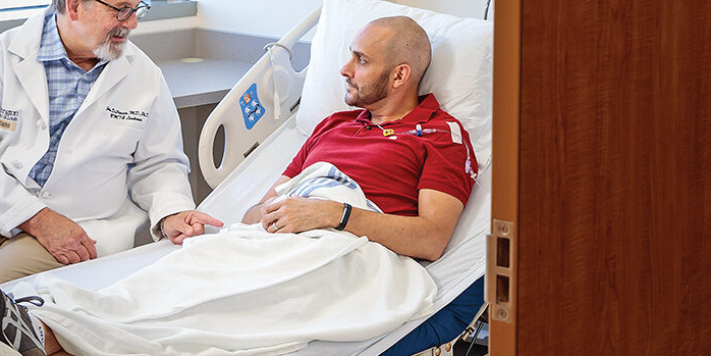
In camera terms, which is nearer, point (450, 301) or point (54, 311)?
point (54, 311)

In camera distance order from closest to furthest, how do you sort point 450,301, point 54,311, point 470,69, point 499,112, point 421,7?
point 499,112
point 54,311
point 450,301
point 470,69
point 421,7

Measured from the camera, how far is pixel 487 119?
9.48 feet

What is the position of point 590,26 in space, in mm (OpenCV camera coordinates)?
(257, -167, 1259)

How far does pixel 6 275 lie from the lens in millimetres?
2667

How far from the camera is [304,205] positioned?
2.59 metres

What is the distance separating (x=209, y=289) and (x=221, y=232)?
11.2 inches

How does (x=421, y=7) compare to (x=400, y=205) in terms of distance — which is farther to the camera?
(x=421, y=7)

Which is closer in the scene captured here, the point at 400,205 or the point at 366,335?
the point at 366,335

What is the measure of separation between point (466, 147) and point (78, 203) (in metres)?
0.99

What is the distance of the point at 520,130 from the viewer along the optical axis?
1191 millimetres

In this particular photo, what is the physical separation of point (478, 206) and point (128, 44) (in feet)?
3.34

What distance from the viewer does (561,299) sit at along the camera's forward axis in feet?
4.22

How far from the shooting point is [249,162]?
3.10m

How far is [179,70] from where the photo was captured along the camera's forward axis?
3.90 metres

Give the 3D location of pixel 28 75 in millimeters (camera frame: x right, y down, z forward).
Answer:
(-824, -256, 2818)

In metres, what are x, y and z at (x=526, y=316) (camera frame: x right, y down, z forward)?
(0.18, 0.15, 1.24)

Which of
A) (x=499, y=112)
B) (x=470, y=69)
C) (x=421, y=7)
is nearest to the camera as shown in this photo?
(x=499, y=112)

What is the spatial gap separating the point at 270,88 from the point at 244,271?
92 centimetres

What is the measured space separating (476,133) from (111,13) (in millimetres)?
973

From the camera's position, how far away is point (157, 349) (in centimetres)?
210

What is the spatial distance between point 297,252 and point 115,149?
2.34ft

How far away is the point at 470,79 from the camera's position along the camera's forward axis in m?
2.90
